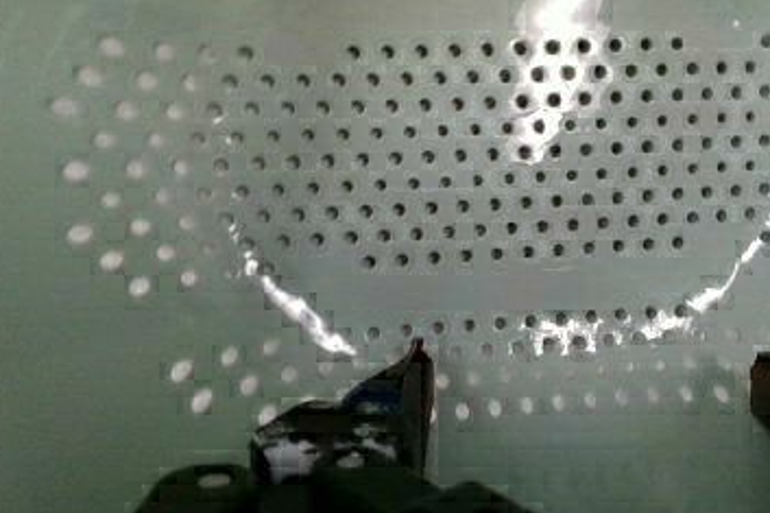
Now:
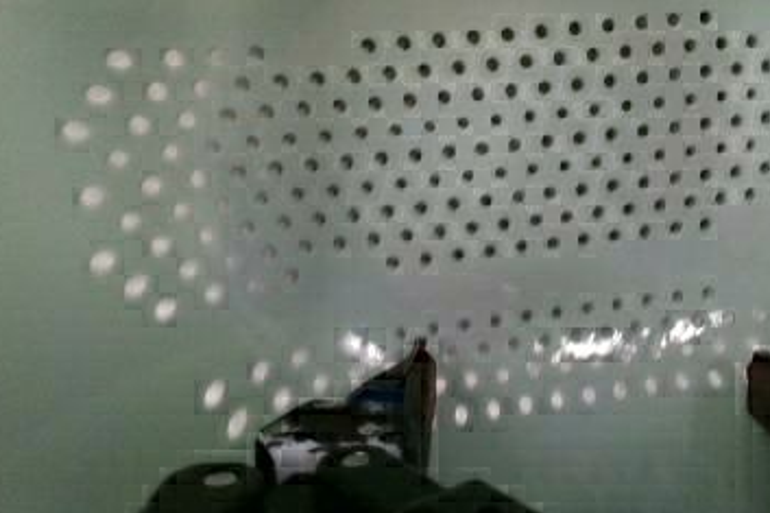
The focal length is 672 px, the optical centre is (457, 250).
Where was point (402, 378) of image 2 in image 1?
on the gripper
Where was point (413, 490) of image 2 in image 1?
on the gripper
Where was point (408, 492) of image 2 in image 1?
on the gripper
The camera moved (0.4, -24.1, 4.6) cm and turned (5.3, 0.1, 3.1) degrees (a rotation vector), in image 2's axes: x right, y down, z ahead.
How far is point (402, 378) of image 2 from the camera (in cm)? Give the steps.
Match in image 1: it moves with the camera, so can't triangulate
Depth by eye ≈ 13.7 cm
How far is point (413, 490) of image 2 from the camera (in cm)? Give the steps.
Match in image 1: it moves with the camera, so can't triangulate
Depth by eye ≈ 9.5 cm
